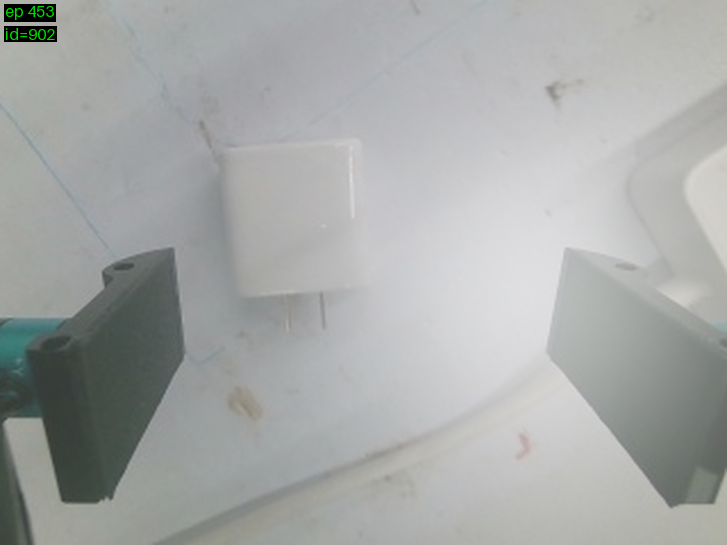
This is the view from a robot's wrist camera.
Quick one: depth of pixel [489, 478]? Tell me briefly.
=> Close to 20.6 cm.
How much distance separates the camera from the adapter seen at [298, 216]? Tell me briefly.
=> Roughly 15.8 cm from the viewpoint.
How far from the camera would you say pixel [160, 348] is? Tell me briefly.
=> About 9.6 cm.
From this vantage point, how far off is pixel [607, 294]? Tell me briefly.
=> It's roughly 9.5 cm from the lens.
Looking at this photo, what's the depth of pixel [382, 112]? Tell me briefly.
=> Close to 18.1 cm.
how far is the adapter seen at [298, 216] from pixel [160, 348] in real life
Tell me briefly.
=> Just about 7.3 cm.
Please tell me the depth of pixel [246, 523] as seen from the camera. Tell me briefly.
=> 20.2 cm.
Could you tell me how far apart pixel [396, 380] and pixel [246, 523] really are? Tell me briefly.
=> 8.8 cm or so.
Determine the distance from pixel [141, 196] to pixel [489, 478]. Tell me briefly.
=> Looks like 17.8 cm.
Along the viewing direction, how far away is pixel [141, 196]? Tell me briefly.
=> 17.9 cm or so.
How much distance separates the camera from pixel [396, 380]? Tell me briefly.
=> I'd estimate 19.7 cm.
